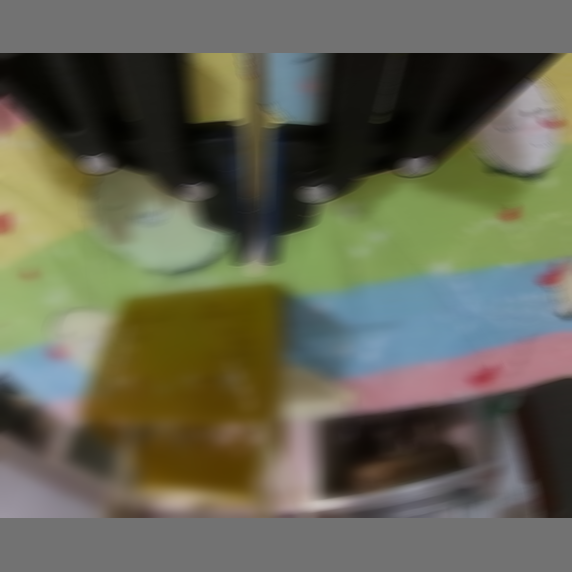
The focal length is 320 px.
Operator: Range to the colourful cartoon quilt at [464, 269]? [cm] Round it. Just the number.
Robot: 25
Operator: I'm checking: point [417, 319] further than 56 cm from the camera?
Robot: No
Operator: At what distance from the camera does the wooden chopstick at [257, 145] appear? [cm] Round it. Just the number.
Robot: 11
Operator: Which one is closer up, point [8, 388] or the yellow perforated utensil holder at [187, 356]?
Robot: yellow perforated utensil holder at [187, 356]
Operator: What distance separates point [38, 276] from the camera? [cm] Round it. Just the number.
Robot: 25
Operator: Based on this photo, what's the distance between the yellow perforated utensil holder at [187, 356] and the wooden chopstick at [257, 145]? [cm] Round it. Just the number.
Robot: 17
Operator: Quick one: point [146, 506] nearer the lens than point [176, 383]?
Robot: No
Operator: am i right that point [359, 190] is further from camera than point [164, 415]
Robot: Yes
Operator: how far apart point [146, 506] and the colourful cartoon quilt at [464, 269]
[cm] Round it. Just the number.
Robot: 161
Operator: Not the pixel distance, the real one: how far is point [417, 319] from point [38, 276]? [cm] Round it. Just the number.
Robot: 38
